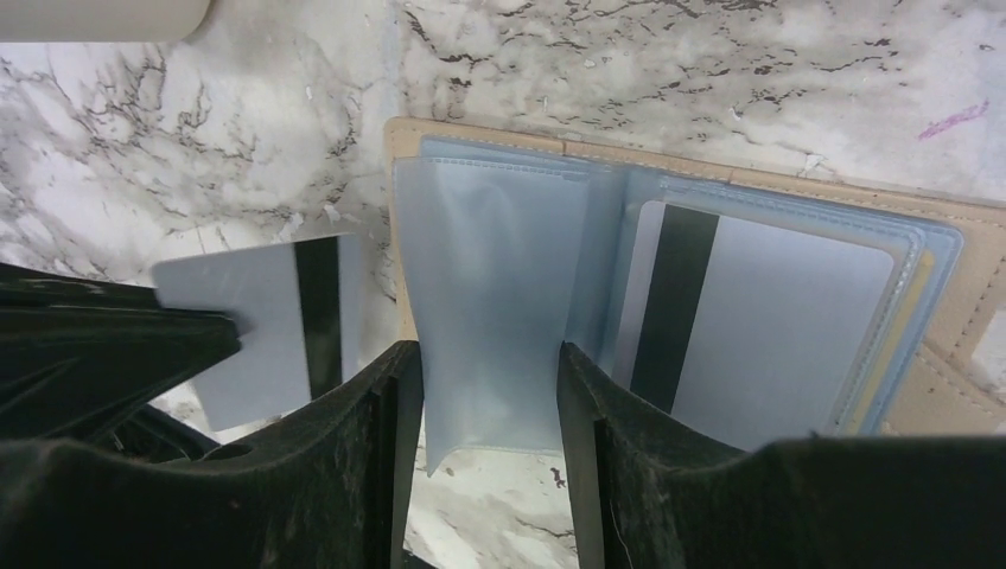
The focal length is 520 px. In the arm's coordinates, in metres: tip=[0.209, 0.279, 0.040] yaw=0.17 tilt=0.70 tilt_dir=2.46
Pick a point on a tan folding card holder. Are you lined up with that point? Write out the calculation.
Tan folding card holder: at (943, 391)
Where the gripper would land, going straight down: (490, 350)
Offset right in the image: about 0.110 m
Offset up in the image: about 0.003 m
Image right, in the arm's axes = (cos(yaw), sin(yaw)) = (cos(0.17), sin(0.17)) = (0.986, 0.169)
Image up, in the arm's axes = (-sin(yaw), cos(yaw)) = (-0.169, 0.986)
Move = offset right * image right + offset up * image up = 0.110 * (0.986, 0.169) + 0.003 * (-0.169, 0.986) = (0.108, 0.022) m
Target = tip + move = (0.209, 0.279) + (0.108, 0.022) = (0.317, 0.301) m
Distance to move = sqrt(0.108^2 + 0.022^2) = 0.110 m
Lined up (within 0.02 m)? 0.110 >= 0.02, so no
